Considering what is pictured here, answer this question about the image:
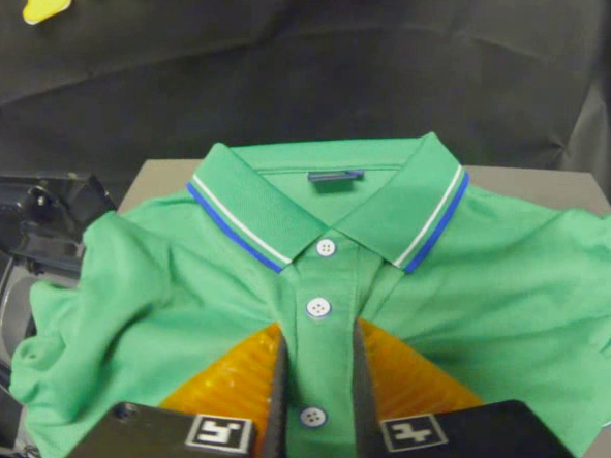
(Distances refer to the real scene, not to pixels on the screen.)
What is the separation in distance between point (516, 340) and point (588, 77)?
21.94 inches

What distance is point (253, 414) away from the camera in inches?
3.09

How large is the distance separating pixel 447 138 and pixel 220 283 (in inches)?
22.32

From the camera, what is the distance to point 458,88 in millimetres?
477

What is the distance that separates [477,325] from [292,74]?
1.694ft

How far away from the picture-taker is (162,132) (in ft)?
1.98

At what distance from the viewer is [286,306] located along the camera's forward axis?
13.8cm

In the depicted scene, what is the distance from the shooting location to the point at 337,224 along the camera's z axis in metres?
0.16

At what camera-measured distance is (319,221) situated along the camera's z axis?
16.0 cm

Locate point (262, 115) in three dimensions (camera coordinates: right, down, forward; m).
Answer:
(-0.082, -0.238, 0.577)

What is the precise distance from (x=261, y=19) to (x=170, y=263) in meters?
0.45

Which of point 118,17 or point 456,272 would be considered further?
point 118,17

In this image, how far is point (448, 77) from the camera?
466 millimetres

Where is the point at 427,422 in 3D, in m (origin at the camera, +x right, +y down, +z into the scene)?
(0.027, 0.054, 0.062)

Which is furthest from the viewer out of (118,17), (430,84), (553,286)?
(430,84)

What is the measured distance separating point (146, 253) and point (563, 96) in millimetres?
626

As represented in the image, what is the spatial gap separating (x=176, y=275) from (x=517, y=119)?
23.32 inches

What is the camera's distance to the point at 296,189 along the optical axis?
17.1 centimetres

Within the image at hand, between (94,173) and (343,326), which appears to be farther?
(94,173)

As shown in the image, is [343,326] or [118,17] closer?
[343,326]

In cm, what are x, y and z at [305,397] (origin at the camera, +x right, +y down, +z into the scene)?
(-0.1, 7.3, 11.1)

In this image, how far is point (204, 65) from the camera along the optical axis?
47.0 cm

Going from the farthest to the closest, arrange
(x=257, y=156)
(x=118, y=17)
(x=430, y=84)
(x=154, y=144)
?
(x=154, y=144) > (x=430, y=84) > (x=118, y=17) > (x=257, y=156)
